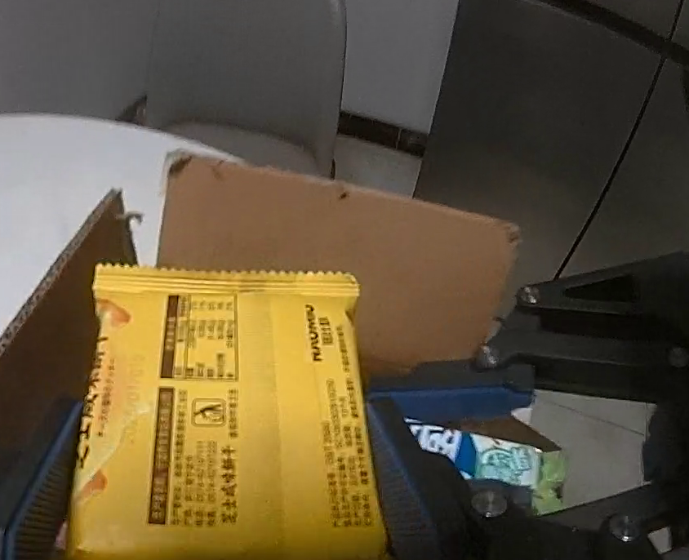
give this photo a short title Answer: gripper holding a yellow packet
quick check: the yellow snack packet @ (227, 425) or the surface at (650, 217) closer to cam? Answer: The yellow snack packet @ (227, 425).
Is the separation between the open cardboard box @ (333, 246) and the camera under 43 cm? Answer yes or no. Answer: Yes.
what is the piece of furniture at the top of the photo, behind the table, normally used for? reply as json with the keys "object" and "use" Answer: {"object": "chair", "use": "sitting on"}
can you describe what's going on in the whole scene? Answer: a gripper with blue and black jaws is holding a yellow packet in front of an open cardboard box. another packet in blue, white and green is partly visible lower right. behind the box there's a white rounded table and a pale chair.
